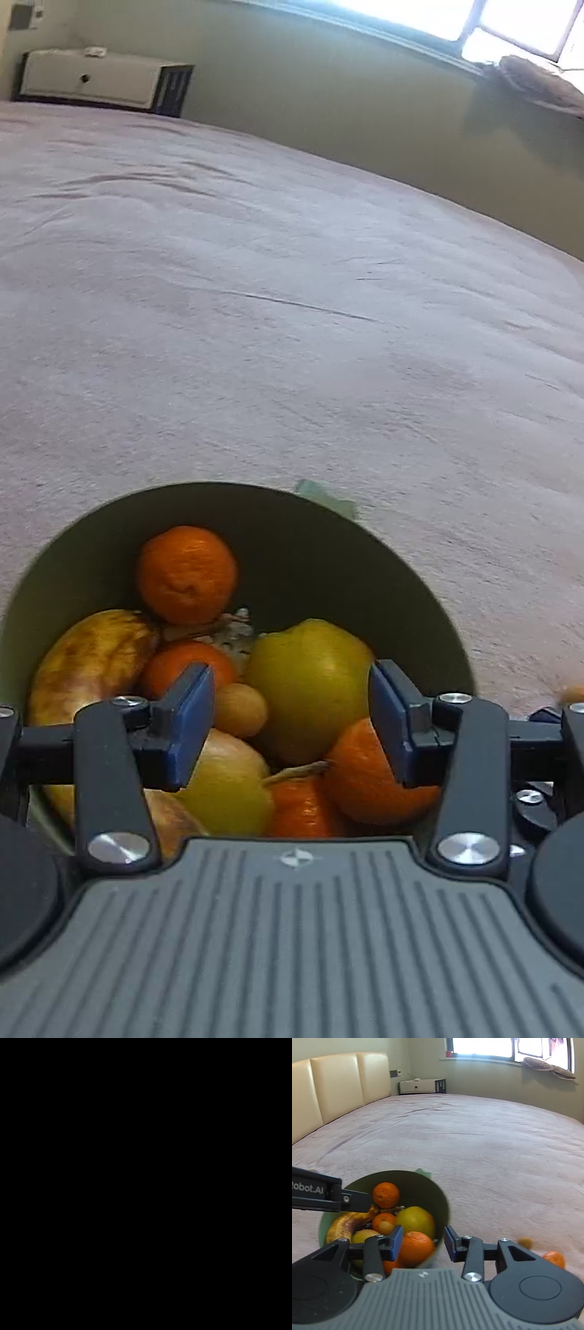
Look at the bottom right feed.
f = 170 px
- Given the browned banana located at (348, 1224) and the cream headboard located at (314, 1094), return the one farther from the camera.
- the cream headboard
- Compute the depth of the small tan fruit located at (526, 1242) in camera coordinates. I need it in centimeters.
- 22.1 cm
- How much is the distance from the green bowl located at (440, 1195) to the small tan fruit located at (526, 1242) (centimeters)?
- 15.1 cm
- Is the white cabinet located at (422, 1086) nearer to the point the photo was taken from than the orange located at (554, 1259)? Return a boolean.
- false
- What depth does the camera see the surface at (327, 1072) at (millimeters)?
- 764 mm
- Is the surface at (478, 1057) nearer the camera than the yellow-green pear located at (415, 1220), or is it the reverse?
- the yellow-green pear located at (415, 1220)
